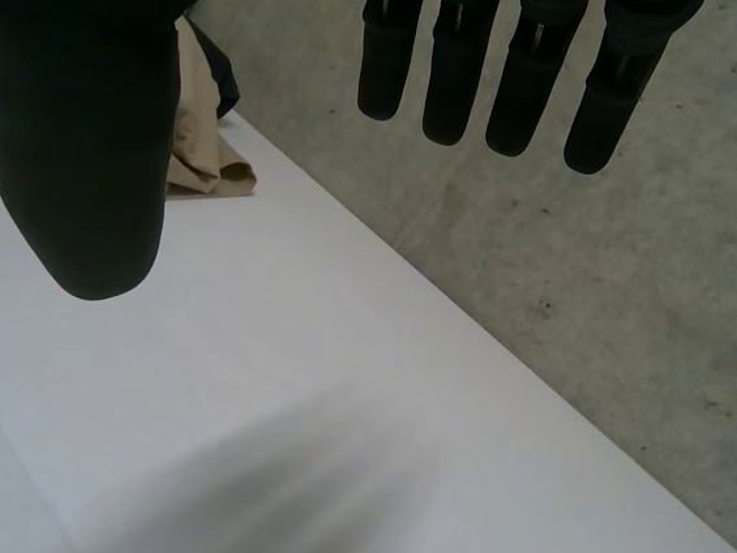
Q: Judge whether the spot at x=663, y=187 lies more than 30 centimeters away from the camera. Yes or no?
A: Yes.
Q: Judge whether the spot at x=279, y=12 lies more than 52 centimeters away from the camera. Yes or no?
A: Yes.
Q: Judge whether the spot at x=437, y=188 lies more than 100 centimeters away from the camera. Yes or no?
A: No.
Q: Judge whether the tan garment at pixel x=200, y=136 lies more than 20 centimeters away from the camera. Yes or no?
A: Yes.
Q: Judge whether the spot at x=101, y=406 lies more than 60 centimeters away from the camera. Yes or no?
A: No.
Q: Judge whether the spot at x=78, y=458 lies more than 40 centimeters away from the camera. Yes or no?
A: No.
